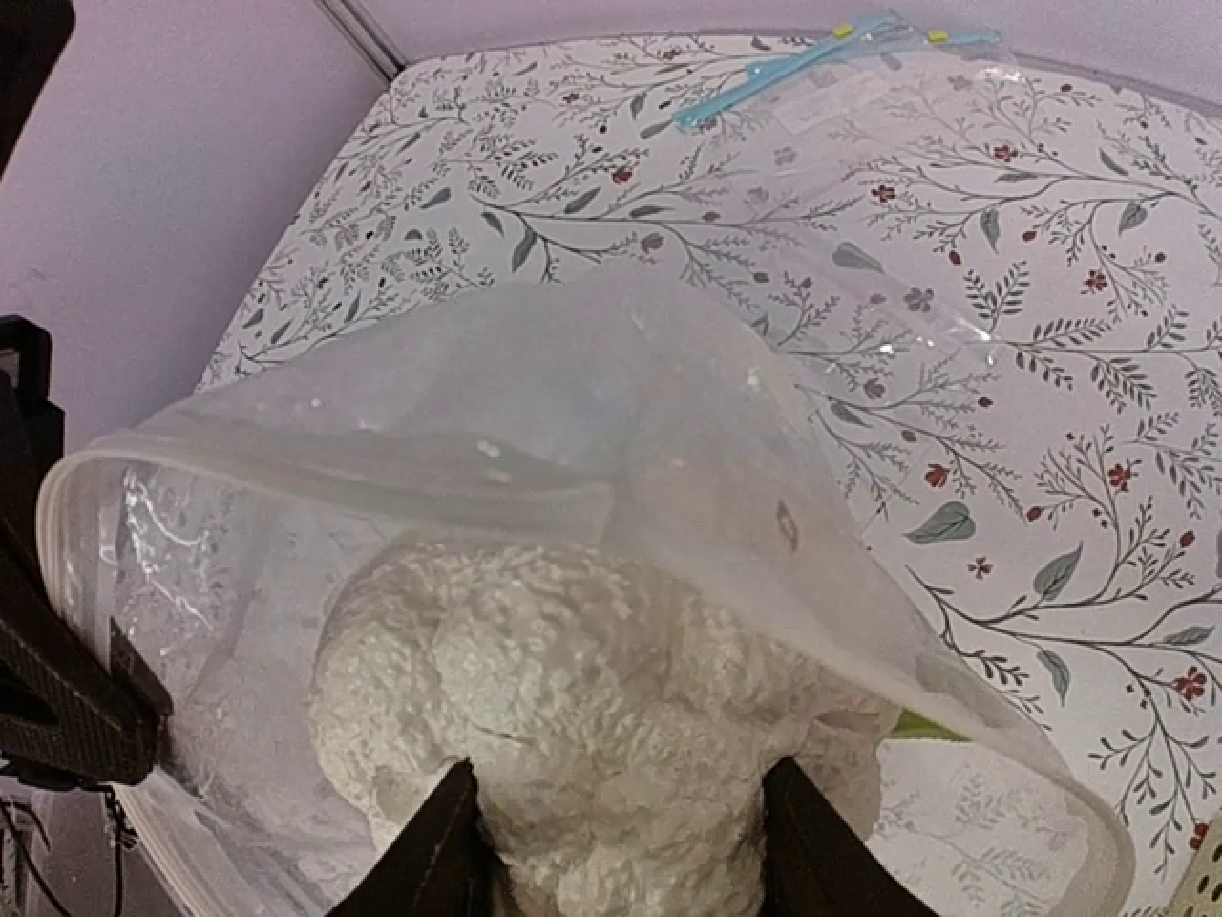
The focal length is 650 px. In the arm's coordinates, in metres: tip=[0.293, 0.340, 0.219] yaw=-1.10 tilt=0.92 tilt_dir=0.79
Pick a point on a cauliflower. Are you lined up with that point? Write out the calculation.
Cauliflower: at (573, 707)
Where the gripper would land if lowered vertically: (622, 788)
Error right in the image ~ 0.003 m
Error up in the image ~ 0.013 m
Image right, in the arm's axes = (cos(yaw), sin(yaw)) = (cos(-1.10), sin(-1.10)) = (0.454, -0.891)
Image up, in the arm's axes = (-sin(yaw), cos(yaw)) = (0.891, 0.454)
Move = error right * image right + error up * image up = 0.003 * (0.454, -0.891) + 0.013 * (0.891, 0.454) = (0.013, 0.003) m
Goal = tip + move = (0.293, 0.340) + (0.013, 0.003) = (0.306, 0.343) m
Length of the move = sqrt(0.013**2 + 0.003**2) = 0.013 m
Lined up (within 0.02 m)? 0.013 < 0.02, so yes
